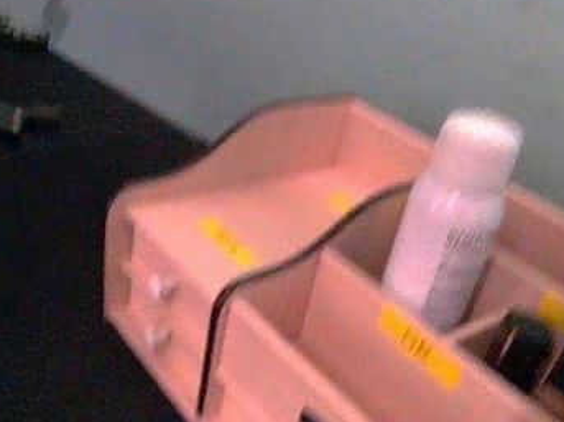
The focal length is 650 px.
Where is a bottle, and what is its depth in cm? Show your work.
Pixel: (454, 207)
Edge pixels: (416, 309), (492, 111)
Size in pixels = √((492 - 416)² + (309 - 111)²) = 212 px
Physical size ≈ 9.9 cm
Depth = focal length × physical size / size in pixels = 650 × 9.9 / 212 = 30.4 cm
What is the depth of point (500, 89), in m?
0.450
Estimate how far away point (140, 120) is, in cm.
72.1
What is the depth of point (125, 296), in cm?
42.4
